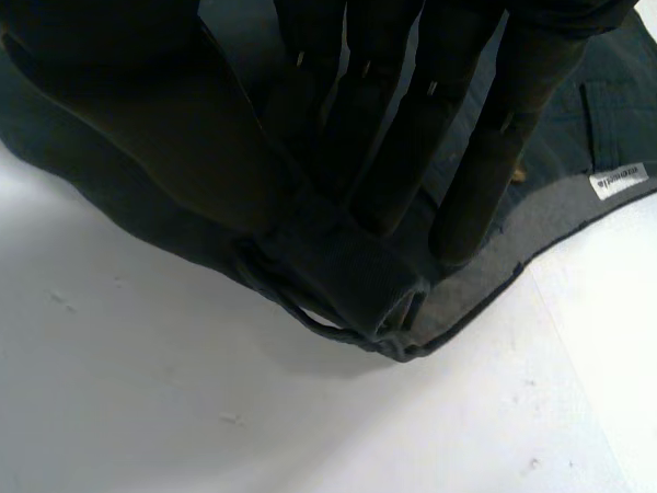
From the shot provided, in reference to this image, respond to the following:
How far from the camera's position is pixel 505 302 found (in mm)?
203

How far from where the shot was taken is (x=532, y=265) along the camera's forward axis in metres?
0.219

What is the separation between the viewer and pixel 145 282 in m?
0.140

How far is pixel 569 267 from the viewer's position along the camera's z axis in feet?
0.755

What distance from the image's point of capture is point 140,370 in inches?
5.23
